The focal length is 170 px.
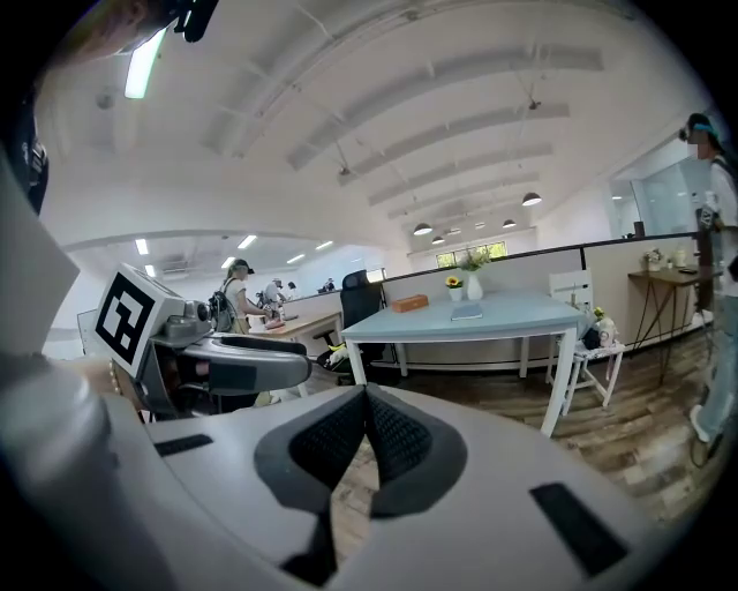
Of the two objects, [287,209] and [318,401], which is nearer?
[318,401]

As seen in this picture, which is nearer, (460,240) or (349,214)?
(349,214)

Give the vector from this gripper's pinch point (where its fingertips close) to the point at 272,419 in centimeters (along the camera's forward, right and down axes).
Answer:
(-4.6, -3.4, -0.2)

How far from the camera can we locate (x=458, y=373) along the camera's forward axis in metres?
1.464

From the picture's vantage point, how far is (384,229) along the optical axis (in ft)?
18.356

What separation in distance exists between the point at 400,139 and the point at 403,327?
3906 millimetres

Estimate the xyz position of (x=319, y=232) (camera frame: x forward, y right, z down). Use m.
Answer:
(3.409, -0.994, -1.384)

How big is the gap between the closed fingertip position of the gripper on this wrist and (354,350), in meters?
0.959

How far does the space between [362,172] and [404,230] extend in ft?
10.572

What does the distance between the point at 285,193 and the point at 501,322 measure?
11.634 ft

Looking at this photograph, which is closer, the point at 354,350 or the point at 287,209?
the point at 354,350

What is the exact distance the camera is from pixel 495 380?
1.211 m

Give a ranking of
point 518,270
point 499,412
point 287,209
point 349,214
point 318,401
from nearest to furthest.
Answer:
point 318,401
point 499,412
point 518,270
point 287,209
point 349,214

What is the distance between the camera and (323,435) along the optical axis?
0.066 m

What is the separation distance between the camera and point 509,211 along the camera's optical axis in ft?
15.313

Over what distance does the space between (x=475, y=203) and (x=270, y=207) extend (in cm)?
622.4

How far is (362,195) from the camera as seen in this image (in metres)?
4.600

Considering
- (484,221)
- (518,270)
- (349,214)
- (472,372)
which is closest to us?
(518,270)

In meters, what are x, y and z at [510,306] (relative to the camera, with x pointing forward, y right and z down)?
(0.751, 0.731, 0.036)

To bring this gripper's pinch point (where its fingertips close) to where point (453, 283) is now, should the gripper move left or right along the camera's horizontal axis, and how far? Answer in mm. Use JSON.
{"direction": "right", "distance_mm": 631}

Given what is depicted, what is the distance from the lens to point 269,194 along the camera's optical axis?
2.438 metres

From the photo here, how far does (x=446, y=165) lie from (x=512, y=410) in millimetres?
5193

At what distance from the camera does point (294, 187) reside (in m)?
2.856

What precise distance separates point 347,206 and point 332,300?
3209 mm

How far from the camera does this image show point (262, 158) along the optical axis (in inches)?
87.40

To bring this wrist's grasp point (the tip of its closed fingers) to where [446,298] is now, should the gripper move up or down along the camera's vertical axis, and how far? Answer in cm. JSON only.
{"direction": "up", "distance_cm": 6.2}

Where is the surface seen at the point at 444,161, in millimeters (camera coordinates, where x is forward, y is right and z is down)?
(3486, 1917, -3471)
